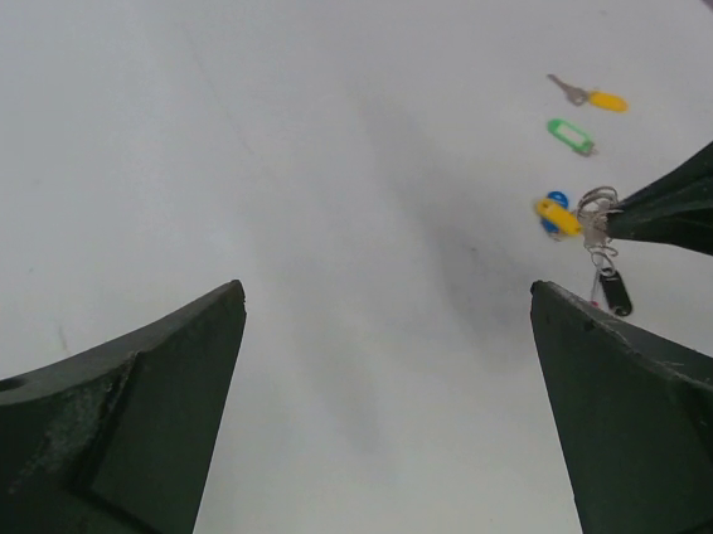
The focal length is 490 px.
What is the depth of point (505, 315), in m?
0.426
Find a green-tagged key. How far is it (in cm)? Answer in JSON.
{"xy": [570, 134], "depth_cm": 52.7}
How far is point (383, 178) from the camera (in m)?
0.466
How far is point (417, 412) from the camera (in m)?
0.378
